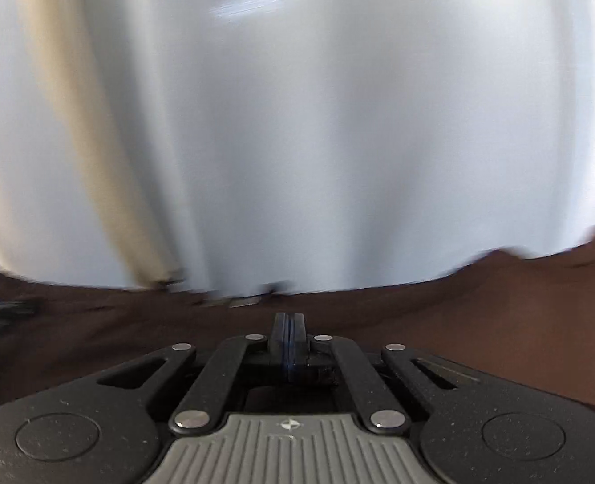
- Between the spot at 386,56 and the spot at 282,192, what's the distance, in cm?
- Around 12.6 centimeters
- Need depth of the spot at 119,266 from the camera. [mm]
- Around 288 millimeters
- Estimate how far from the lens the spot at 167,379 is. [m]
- Around 0.069 meters
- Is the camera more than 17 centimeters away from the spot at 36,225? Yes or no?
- Yes
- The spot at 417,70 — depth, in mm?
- Around 196 millimeters
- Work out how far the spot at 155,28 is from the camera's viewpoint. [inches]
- Around 7.6 inches
